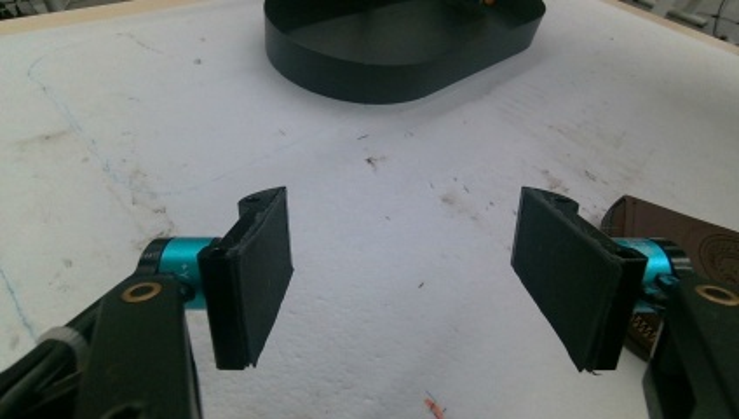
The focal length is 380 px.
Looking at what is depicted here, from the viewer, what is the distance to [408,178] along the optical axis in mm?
221

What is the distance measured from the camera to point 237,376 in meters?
0.138

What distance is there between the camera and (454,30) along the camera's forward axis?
37.0 cm

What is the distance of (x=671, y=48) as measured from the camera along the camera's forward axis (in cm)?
42.3

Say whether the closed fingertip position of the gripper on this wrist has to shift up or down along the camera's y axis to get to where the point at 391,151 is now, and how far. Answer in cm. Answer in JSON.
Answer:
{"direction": "up", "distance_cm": 4.4}

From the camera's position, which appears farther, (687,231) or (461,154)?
(461,154)

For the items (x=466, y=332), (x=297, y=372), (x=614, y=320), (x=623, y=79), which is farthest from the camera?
(x=623, y=79)

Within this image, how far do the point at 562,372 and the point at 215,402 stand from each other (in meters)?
0.136

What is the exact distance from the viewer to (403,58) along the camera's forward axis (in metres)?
0.317

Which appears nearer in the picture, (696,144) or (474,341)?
(474,341)

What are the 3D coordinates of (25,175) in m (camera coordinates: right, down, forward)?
(-0.170, -0.017, 0.186)

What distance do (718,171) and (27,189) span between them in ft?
1.399

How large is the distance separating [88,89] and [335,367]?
0.232 m

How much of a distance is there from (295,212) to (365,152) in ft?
0.206

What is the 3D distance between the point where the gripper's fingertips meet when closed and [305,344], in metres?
0.068

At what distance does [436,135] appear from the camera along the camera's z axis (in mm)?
253

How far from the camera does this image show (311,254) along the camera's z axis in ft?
0.584

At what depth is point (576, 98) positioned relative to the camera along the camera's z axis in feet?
1.032

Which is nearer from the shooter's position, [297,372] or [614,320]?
[614,320]

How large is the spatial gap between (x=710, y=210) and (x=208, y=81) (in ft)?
1.122

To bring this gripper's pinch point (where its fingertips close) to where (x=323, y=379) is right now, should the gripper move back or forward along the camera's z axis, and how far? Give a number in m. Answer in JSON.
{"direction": "forward", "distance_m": 0.028}

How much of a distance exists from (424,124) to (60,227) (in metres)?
0.209

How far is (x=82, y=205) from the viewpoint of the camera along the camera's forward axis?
0.587 feet

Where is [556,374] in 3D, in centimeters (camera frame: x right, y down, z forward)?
(7.7, 6.8, 15.5)

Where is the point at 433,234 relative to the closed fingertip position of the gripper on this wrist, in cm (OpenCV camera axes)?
(2.3, 0.6, 8.3)

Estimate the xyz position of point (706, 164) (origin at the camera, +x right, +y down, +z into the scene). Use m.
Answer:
(0.246, -0.033, 0.274)

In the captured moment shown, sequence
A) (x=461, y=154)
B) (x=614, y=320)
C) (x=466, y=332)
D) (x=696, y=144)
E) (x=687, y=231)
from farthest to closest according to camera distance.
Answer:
(x=696, y=144)
(x=461, y=154)
(x=687, y=231)
(x=466, y=332)
(x=614, y=320)
